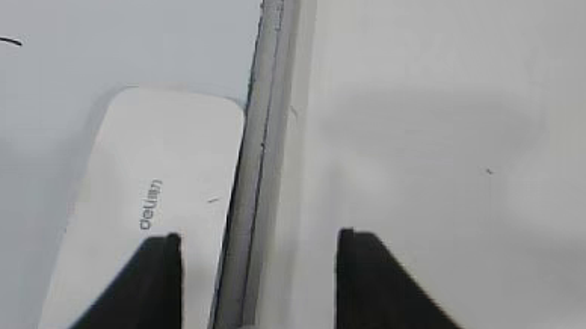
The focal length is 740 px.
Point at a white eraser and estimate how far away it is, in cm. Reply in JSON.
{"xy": [160, 172], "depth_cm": 30.9}
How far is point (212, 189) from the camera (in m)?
0.306
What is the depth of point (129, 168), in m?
0.310
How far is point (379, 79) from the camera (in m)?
0.395
